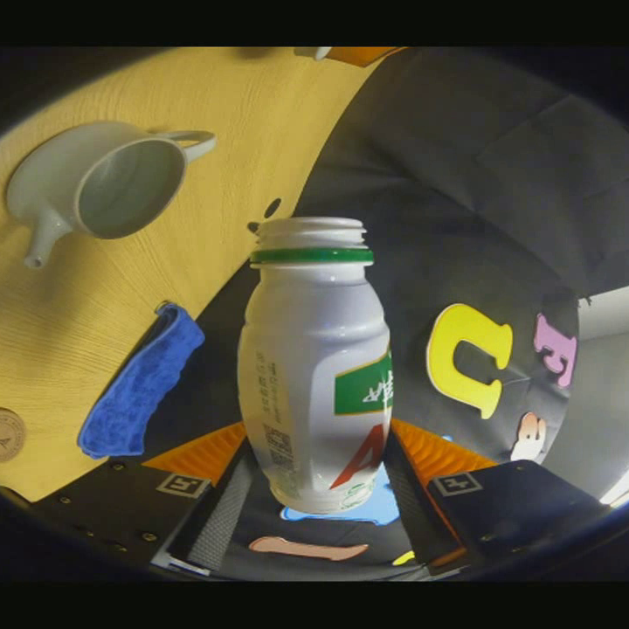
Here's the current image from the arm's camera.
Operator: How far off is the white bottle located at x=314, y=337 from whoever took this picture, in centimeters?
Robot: Around 8.2 cm.
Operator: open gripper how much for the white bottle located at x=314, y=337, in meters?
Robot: Around 0.052 m.
